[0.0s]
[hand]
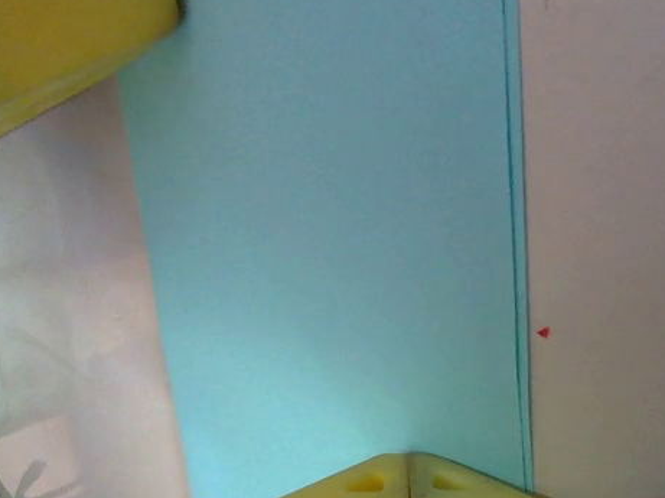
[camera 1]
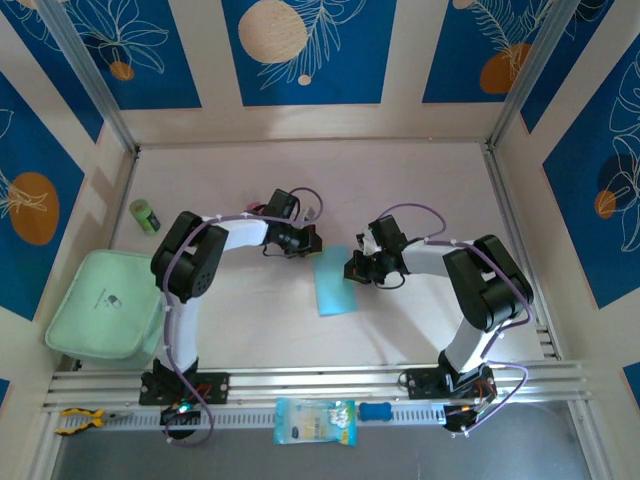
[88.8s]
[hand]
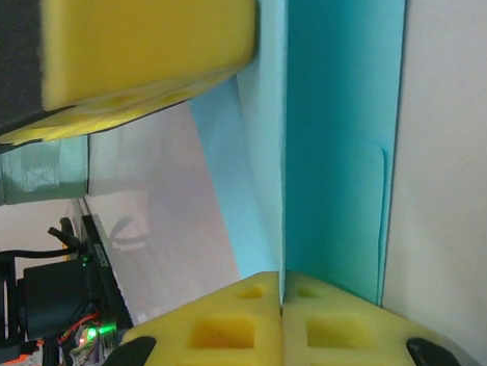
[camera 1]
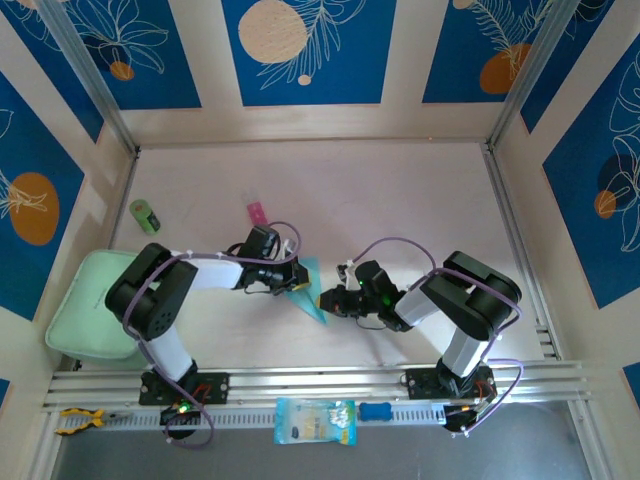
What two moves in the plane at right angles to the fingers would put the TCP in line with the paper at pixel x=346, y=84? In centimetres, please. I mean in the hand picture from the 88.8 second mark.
Right: 1.3 cm, then up: 4.7 cm.
